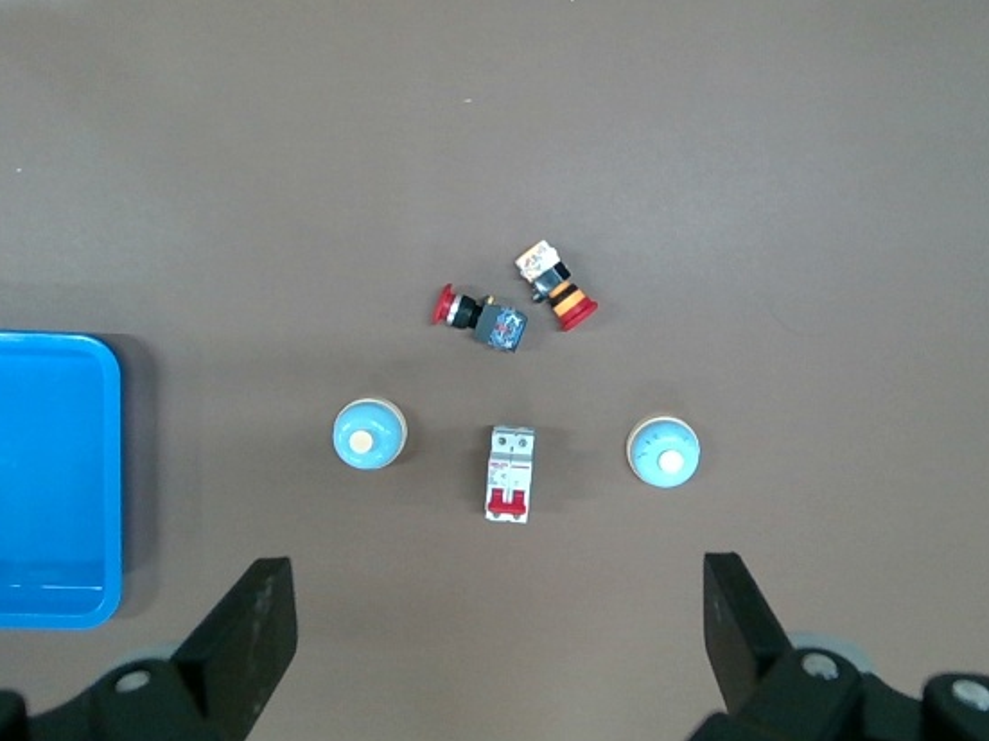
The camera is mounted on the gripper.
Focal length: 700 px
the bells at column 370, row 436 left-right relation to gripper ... Left
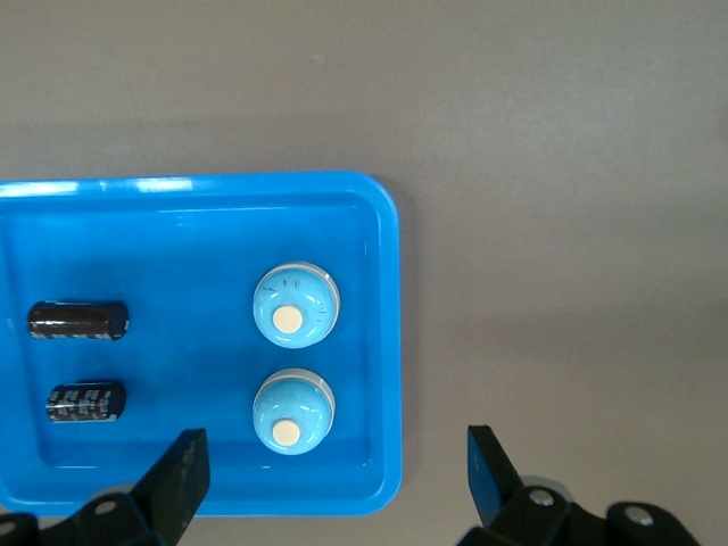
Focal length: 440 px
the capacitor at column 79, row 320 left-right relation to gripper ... Left
